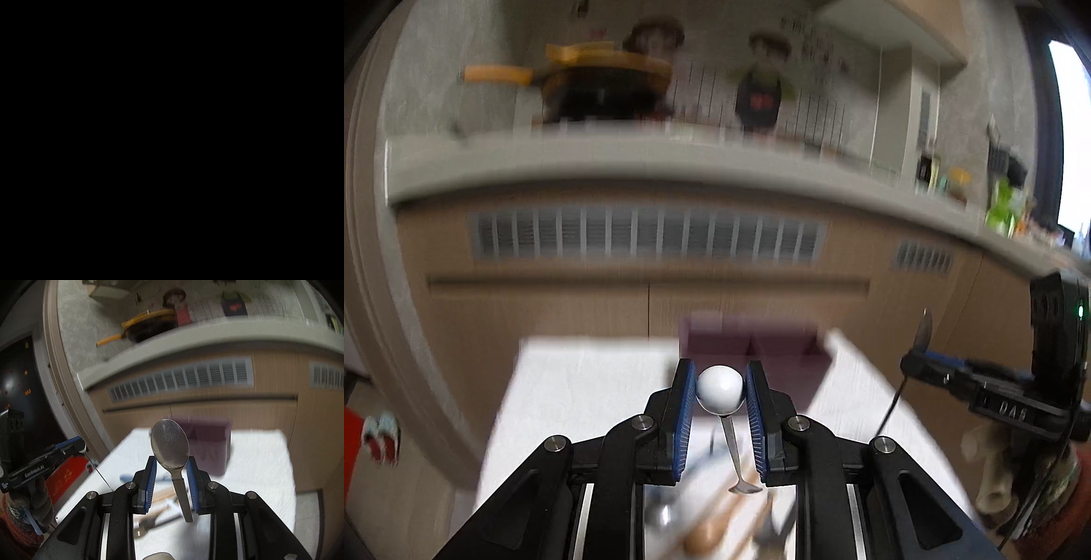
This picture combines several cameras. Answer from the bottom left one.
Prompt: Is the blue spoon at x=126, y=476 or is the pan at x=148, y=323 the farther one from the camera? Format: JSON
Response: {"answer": "pan"}

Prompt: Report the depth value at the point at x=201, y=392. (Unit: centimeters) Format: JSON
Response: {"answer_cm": 39.1}

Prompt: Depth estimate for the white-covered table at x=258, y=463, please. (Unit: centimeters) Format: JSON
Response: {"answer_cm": 26.4}

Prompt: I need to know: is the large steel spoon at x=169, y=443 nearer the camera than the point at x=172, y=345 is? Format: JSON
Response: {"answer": true}

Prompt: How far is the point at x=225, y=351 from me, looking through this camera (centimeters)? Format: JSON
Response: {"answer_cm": 29.2}

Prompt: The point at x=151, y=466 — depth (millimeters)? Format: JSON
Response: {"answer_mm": 101}

